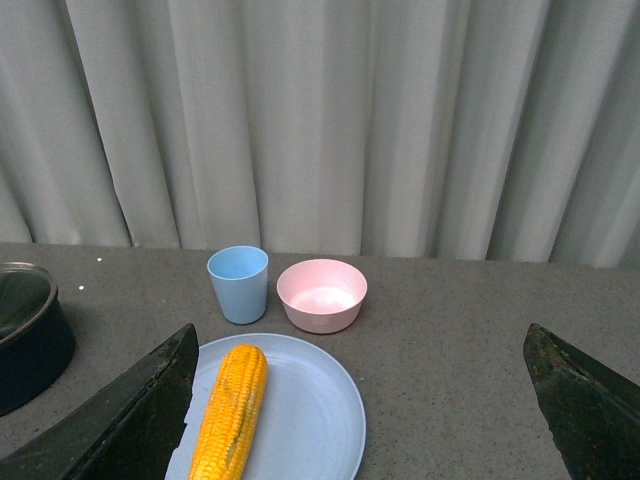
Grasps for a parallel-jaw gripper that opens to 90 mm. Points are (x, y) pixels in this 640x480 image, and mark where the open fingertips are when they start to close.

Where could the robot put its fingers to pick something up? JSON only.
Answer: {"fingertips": [[205, 293], [275, 290]]}

